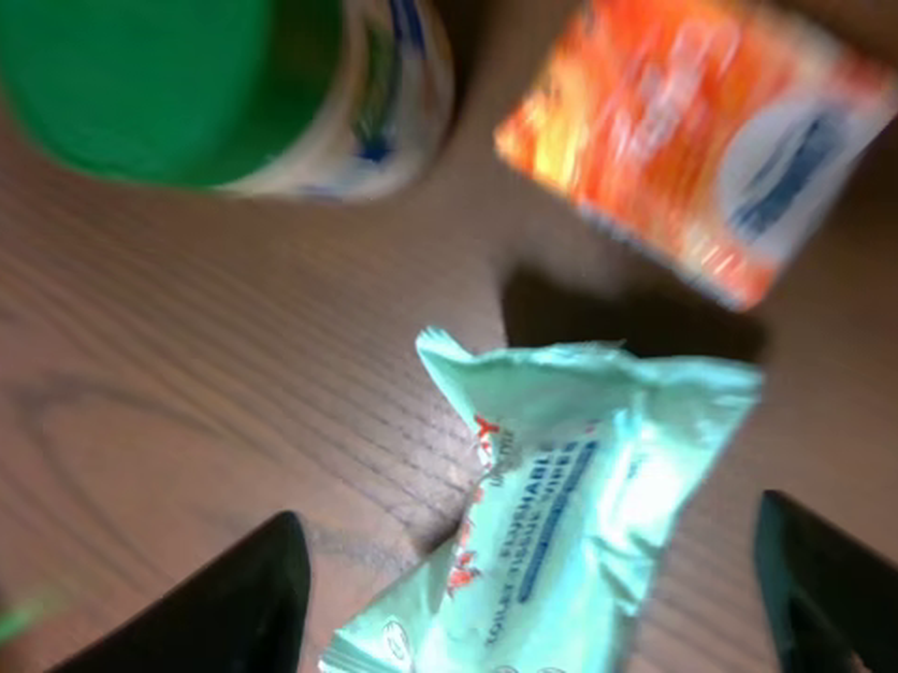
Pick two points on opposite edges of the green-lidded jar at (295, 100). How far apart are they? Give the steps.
Real size: about 9.4 cm
Edges: (8, 100), (451, 100)
Apparent size = 451 - 8 = 443 px
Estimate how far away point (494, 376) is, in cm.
14.8
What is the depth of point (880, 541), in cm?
16.1
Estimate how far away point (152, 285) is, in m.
0.21
